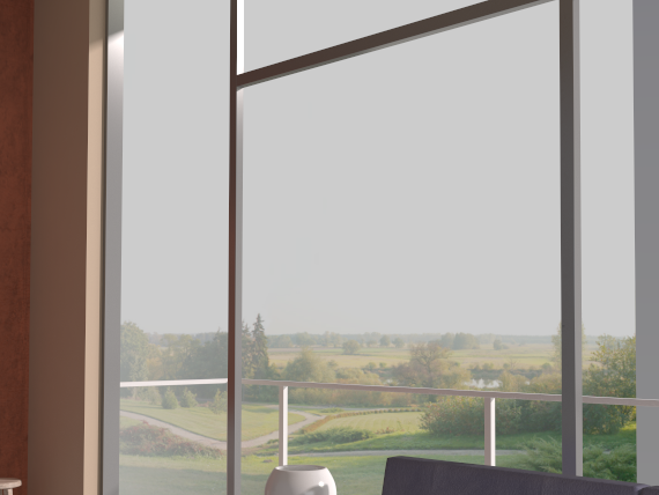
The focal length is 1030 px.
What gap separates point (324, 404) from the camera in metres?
21.8

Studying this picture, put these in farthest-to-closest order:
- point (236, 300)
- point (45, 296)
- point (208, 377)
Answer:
point (208, 377) → point (45, 296) → point (236, 300)

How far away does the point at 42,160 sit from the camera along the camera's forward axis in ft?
17.6

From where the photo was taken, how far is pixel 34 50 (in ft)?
18.1

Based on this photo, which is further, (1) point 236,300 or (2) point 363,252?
(2) point 363,252

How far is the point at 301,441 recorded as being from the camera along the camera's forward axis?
21.7 meters

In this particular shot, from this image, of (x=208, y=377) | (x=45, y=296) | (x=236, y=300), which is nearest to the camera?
(x=236, y=300)

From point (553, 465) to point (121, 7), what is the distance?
18691mm

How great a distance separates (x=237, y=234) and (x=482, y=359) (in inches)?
718

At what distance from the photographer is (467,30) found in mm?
22655

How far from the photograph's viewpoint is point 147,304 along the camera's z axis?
2177cm

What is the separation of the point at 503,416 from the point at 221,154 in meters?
8.30

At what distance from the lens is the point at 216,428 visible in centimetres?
2161

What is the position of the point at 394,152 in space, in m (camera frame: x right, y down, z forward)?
(1.42, -2.06, 22.33)

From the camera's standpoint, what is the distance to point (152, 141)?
72.4 ft

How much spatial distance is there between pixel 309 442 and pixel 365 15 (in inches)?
366

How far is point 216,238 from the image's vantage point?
865 inches

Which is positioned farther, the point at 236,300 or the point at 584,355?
the point at 584,355

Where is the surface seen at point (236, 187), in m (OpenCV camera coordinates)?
(-0.39, -0.25, 4.37)

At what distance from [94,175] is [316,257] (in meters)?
17.0

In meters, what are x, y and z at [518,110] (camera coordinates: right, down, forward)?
(4.15, -3.00, 22.55)

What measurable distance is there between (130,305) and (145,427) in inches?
102

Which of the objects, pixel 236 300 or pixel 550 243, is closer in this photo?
pixel 236 300
